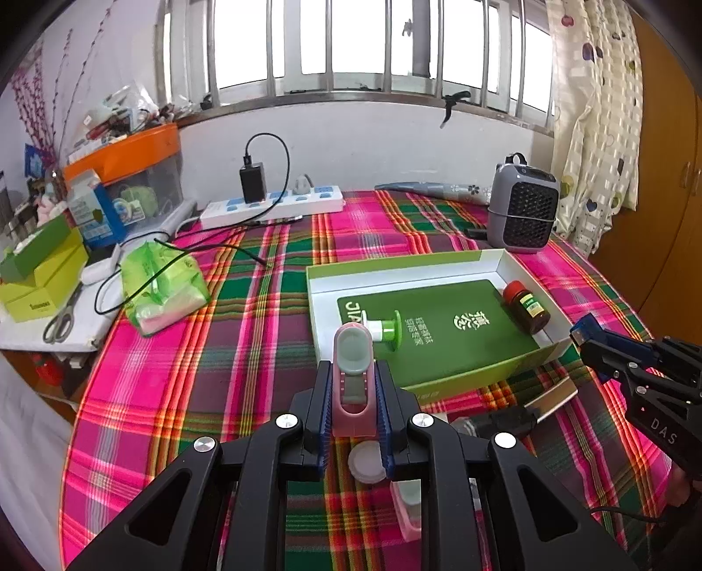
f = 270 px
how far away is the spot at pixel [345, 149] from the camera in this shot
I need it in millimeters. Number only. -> 588
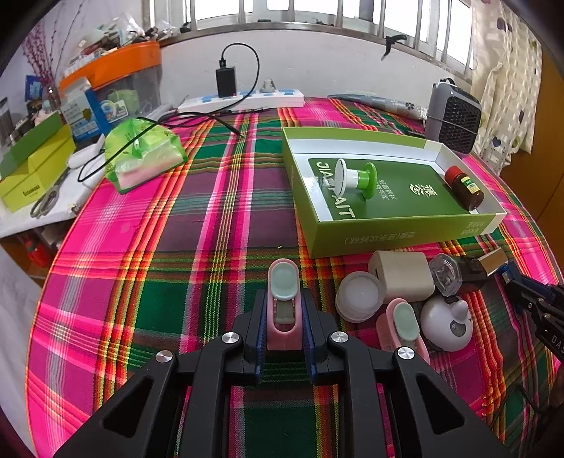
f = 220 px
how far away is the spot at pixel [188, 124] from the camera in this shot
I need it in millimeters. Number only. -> 328
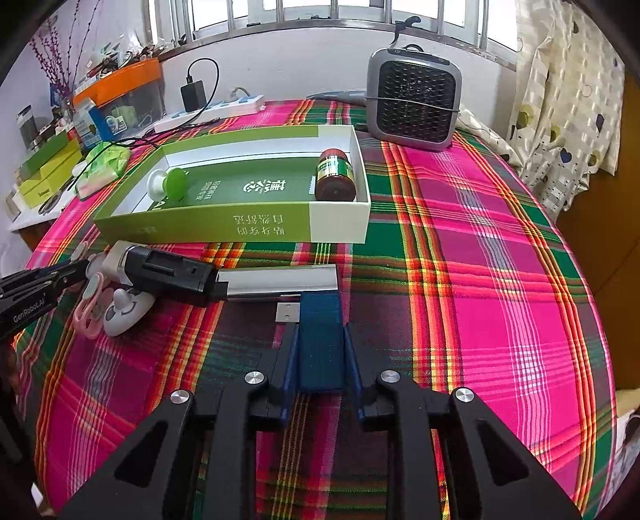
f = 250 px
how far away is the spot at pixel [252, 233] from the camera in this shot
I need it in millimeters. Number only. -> 164
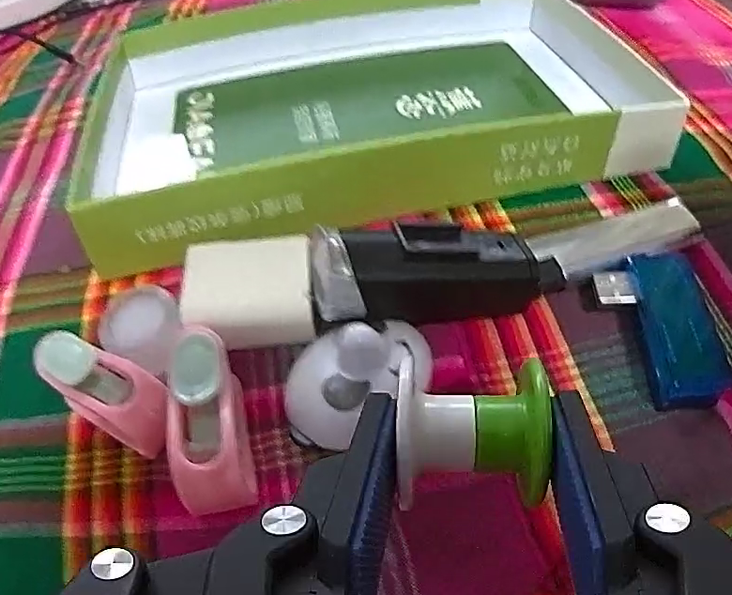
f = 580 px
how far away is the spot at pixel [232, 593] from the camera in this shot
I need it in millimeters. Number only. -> 66
